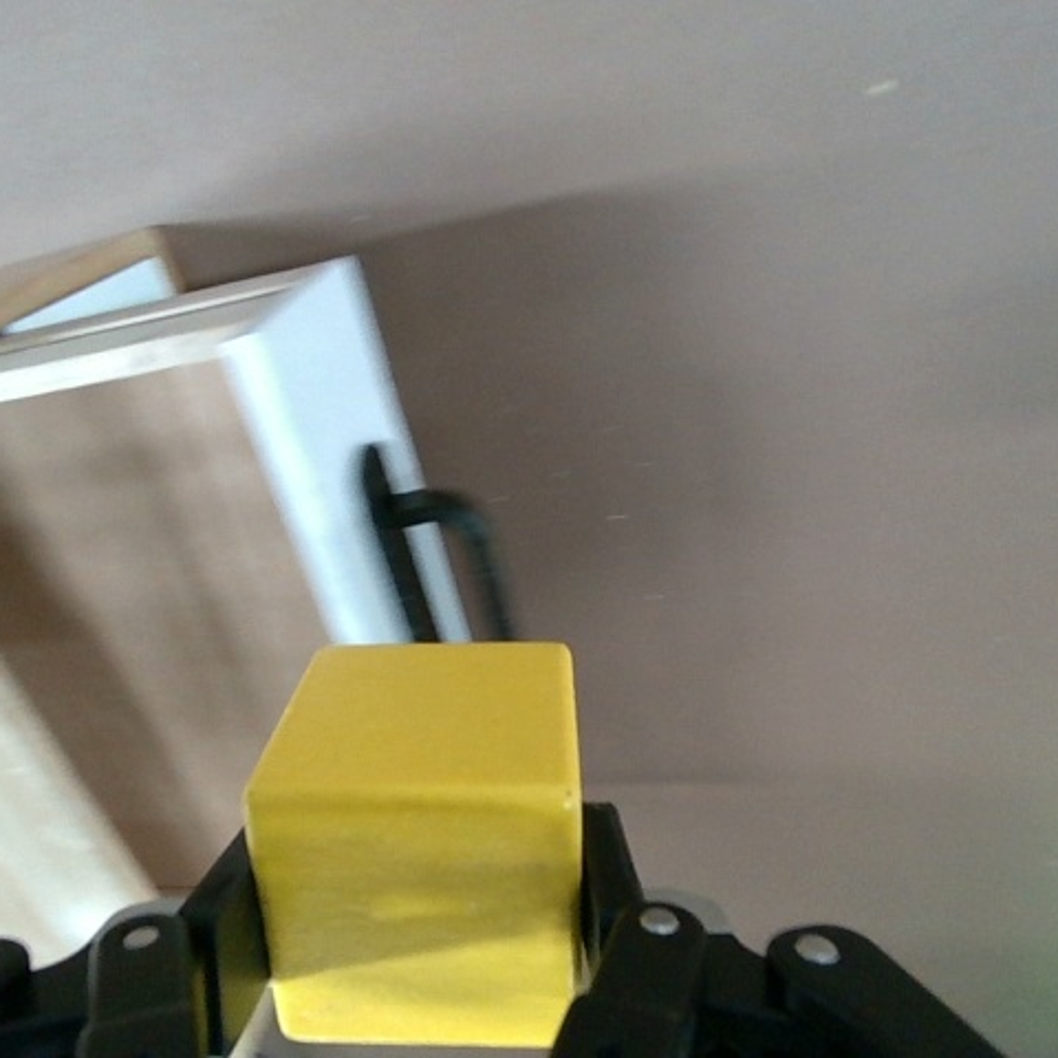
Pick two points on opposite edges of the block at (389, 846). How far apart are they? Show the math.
Physical size ~ 5.1 cm
Endpoints: (247, 846), (583, 846)
Size in pixels = 583 - 247 = 336 px
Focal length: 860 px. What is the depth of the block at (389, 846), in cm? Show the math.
Depth = focal length * physical size / size in pixels = 860 * 5.1 / 336 = 13.1 cm
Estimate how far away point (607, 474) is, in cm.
43.9
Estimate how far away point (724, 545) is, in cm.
44.6
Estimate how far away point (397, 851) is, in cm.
12.7
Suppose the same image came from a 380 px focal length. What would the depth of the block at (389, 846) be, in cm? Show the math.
Depth = focal length * physical size / size in pixels = 380 * 5.1 / 336 = 5.8 cm
